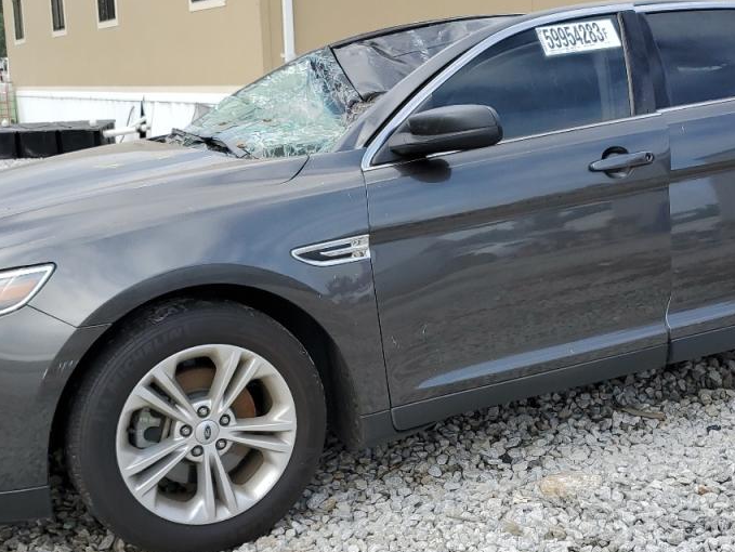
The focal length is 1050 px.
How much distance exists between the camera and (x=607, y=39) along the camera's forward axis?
3.76m

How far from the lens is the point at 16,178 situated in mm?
3620

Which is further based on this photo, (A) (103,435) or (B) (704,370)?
(B) (704,370)

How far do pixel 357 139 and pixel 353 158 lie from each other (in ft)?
0.33

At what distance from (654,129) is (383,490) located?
157cm

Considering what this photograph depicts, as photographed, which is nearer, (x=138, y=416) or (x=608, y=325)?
(x=138, y=416)

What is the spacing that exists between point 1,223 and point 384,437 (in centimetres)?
130

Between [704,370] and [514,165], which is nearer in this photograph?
[514,165]

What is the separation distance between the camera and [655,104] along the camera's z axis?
147 inches

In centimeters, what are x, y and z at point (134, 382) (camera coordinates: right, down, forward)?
(-64, 29, 293)

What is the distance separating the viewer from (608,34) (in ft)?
12.4

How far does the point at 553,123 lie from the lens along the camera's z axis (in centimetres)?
357

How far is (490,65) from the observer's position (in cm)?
358

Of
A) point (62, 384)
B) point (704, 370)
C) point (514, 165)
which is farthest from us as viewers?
point (704, 370)

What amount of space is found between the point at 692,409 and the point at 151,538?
2209 millimetres

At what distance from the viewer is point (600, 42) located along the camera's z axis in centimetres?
375

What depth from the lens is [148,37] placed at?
15447mm

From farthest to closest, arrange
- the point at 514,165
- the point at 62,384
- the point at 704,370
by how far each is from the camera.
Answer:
the point at 704,370 → the point at 514,165 → the point at 62,384

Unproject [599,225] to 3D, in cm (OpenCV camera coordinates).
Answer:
(78, -17, 352)

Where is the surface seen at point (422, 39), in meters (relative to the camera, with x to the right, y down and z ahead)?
(0.21, -0.87, 3.89)

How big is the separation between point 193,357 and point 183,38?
1180 centimetres

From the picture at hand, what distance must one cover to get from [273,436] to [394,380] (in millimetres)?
413

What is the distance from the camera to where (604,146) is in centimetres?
355
